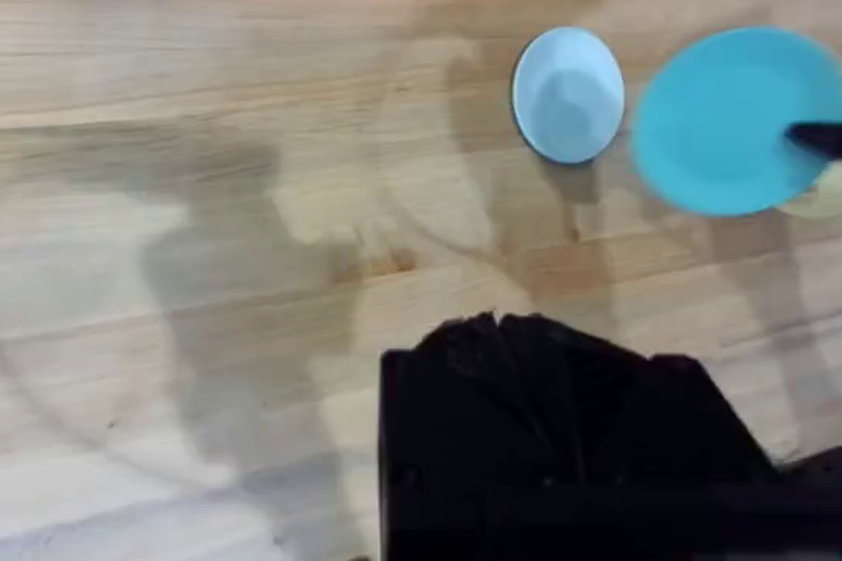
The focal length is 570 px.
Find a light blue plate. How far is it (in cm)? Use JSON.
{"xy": [755, 82], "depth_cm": 33.5}
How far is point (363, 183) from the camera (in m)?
0.453
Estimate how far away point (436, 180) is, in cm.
47.3
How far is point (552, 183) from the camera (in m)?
0.509
